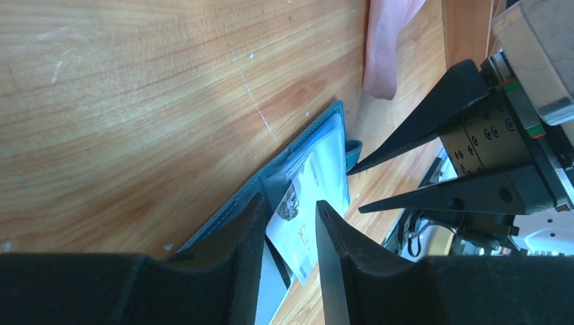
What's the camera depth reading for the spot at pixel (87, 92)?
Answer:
3.3 inches
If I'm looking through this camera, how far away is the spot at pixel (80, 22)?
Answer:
3.1 inches
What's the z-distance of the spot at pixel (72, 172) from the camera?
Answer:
3.4 inches
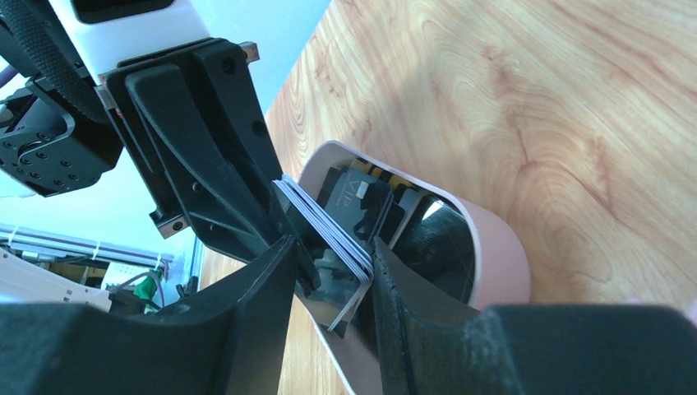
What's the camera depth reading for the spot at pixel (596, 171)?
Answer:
5.6 inches
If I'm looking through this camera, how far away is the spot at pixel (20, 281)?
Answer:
16.3 inches
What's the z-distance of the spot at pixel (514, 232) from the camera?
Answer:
6.5 inches
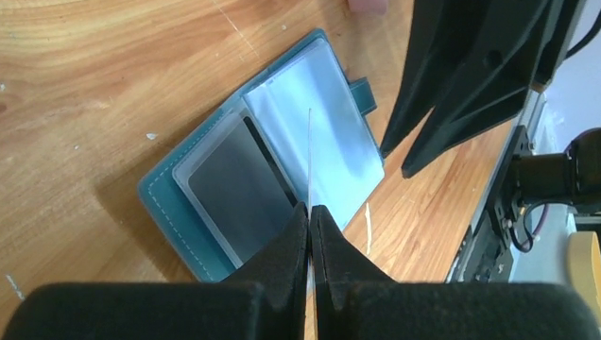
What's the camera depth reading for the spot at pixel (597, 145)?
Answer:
17.1 inches
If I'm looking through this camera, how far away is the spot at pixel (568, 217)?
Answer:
31.1 inches
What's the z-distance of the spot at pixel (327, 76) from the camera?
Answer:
9.1 inches
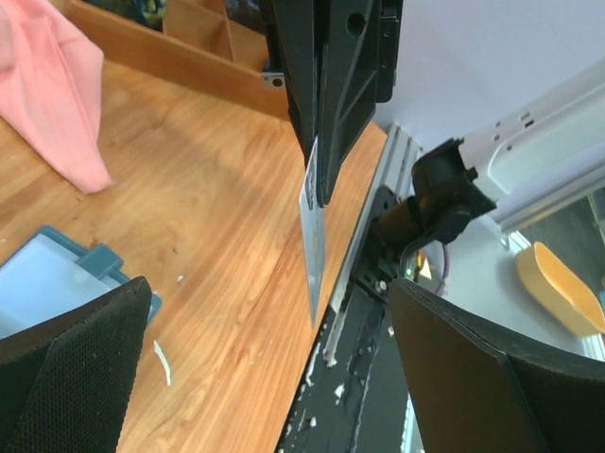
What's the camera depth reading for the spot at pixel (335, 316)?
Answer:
16.6 inches
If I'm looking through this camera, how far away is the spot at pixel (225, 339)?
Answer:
13.1 inches
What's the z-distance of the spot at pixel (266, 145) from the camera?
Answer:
19.6 inches
